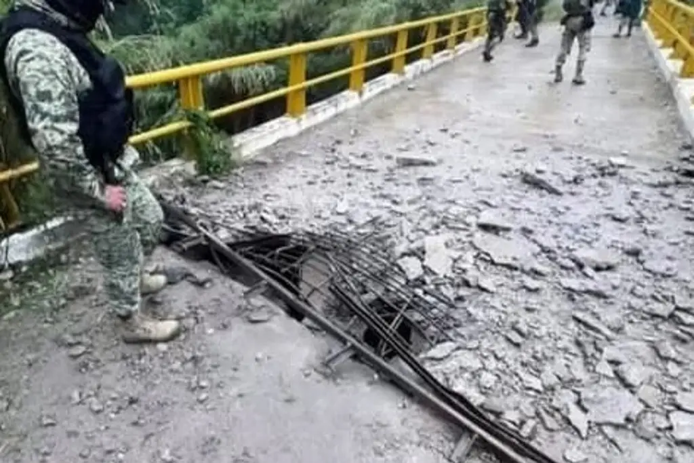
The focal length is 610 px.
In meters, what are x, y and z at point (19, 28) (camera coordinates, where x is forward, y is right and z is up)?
(2.00, -1.08, 0.67)

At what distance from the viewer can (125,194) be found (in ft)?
7.84

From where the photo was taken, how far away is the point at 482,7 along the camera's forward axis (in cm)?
1568

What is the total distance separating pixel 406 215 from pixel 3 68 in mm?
2823

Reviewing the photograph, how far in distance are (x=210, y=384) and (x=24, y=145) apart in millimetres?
1643

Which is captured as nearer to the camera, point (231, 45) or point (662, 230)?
point (662, 230)

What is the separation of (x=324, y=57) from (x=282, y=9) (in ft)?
4.88

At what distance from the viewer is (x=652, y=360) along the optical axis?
2877mm

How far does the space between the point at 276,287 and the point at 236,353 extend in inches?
22.5

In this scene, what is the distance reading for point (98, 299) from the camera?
10.1ft

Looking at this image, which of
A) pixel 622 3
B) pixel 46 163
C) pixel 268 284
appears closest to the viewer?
pixel 46 163

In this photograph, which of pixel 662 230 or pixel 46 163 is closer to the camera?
pixel 46 163

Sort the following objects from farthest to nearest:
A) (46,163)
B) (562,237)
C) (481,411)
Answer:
(562,237), (481,411), (46,163)

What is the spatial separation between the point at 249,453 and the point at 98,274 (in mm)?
1519

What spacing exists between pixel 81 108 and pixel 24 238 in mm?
1398

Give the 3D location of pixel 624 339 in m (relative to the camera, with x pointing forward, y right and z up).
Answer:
(3.01, 1.38, -0.54)

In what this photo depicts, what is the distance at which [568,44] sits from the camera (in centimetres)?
937

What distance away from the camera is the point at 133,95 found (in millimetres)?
2586

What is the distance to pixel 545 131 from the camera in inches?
270

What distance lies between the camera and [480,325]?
312 centimetres

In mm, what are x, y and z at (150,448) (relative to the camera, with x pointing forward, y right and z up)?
(2260, -734, -809)

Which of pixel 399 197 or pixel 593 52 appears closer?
pixel 399 197

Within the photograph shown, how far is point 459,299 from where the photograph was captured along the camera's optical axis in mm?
3350
